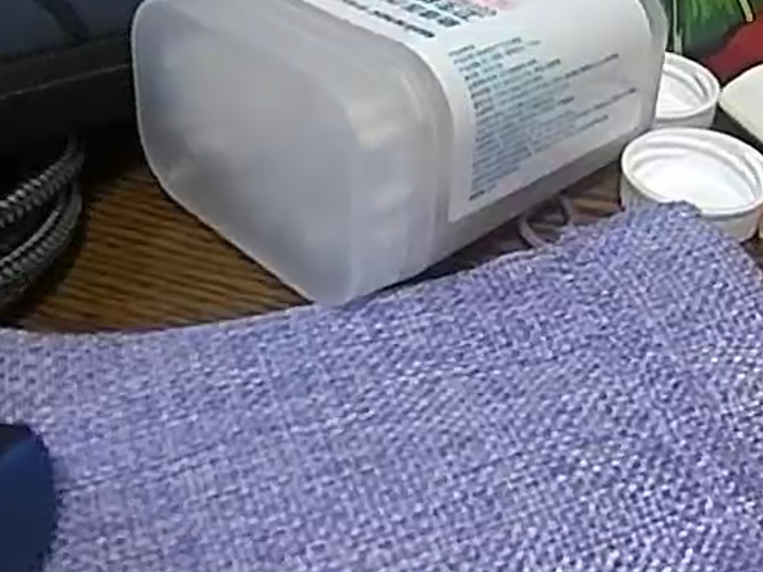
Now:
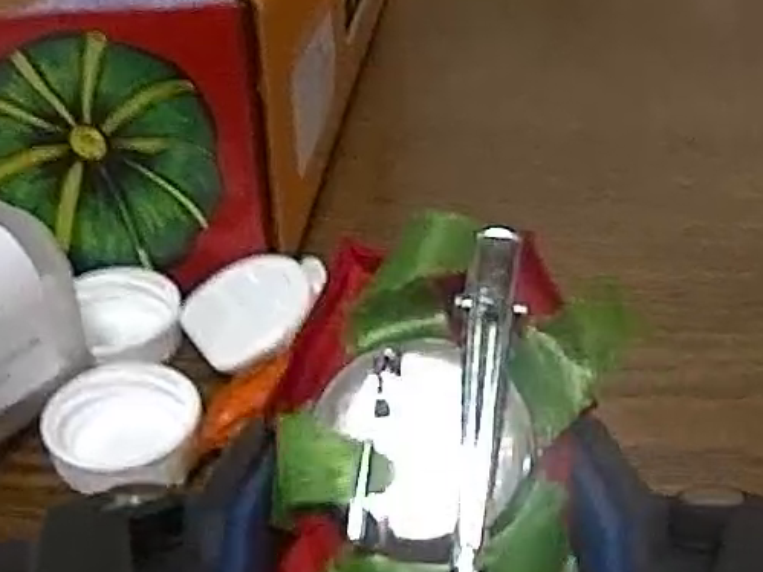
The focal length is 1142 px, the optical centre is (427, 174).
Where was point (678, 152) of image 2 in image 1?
out of view
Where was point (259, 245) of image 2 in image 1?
out of view
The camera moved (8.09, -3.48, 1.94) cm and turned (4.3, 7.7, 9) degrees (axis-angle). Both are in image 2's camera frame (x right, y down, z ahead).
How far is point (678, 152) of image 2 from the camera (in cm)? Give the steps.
Same point in image 1: out of view, so can't triangulate
Depth ≈ 30.3 cm
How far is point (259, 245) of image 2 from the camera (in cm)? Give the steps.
Same point in image 1: out of view, so can't triangulate
Depth ≈ 24.1 cm
